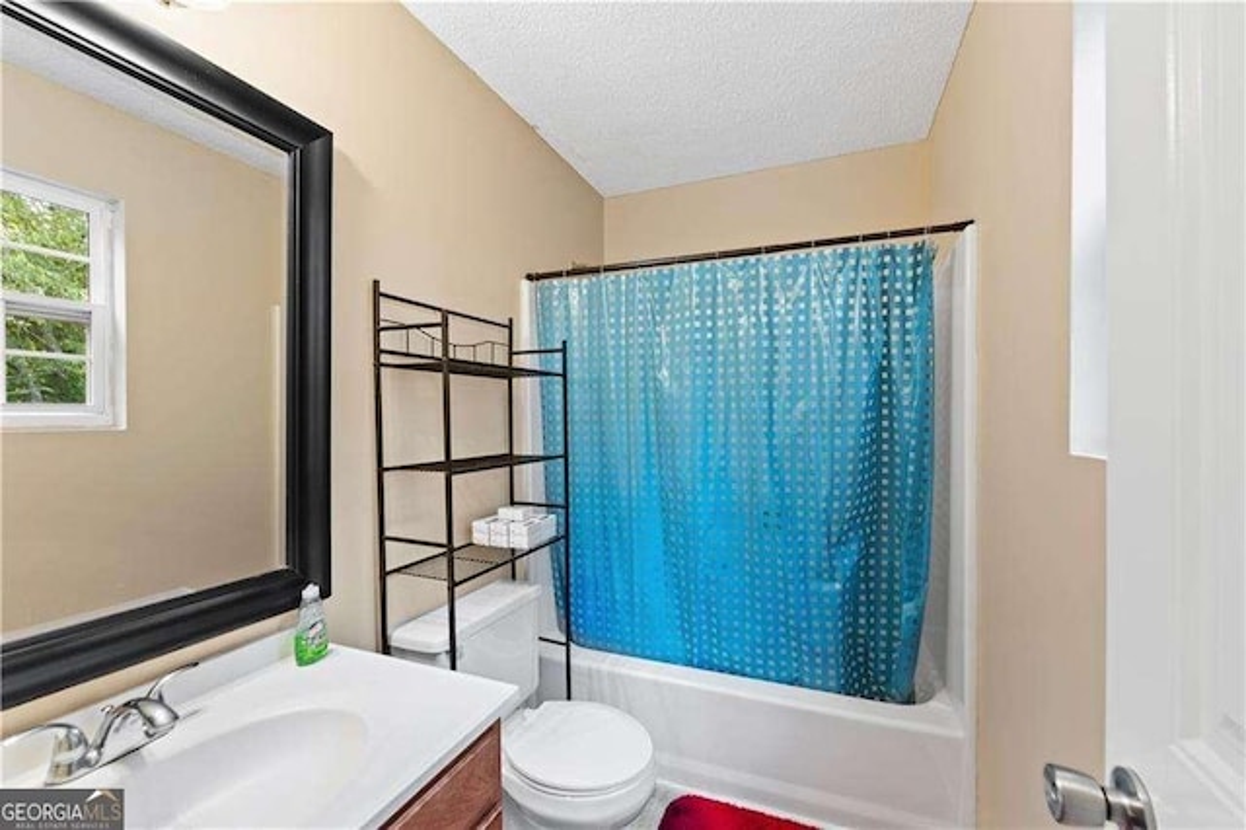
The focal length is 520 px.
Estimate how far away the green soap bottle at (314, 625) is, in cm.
113.1
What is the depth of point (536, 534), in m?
1.714
